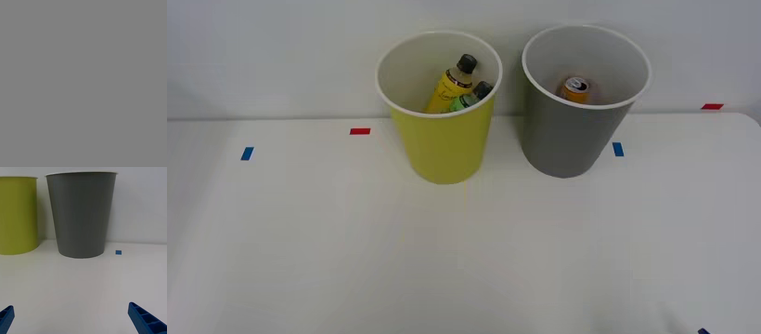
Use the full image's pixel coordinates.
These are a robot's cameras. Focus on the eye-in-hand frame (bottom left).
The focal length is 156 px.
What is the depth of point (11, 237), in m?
0.482
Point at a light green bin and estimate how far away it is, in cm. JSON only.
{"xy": [10, 215], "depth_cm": 45.3}
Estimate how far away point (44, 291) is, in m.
0.323
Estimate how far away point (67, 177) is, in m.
0.362
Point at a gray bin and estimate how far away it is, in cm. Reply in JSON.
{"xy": [81, 214], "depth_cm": 40.3}
